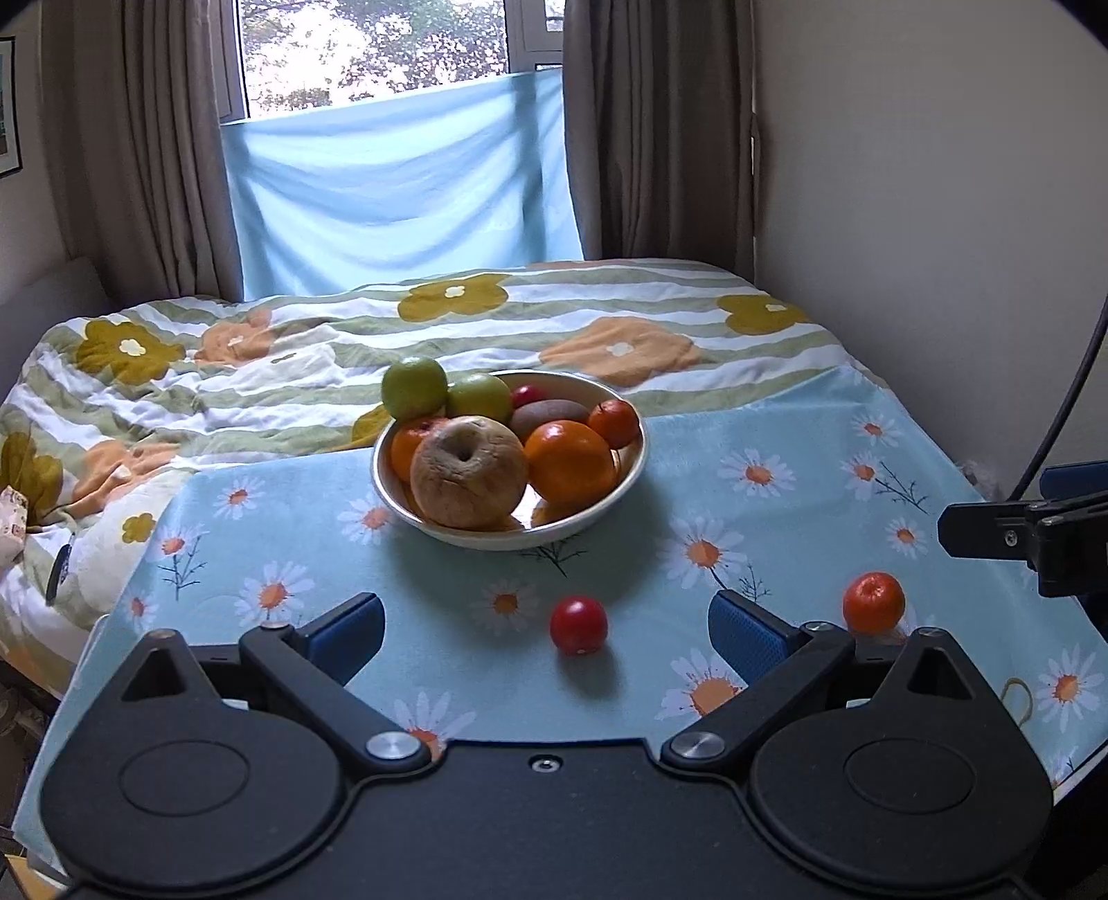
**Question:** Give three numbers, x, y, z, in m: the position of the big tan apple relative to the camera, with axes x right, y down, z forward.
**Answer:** -0.044, -0.002, 0.293

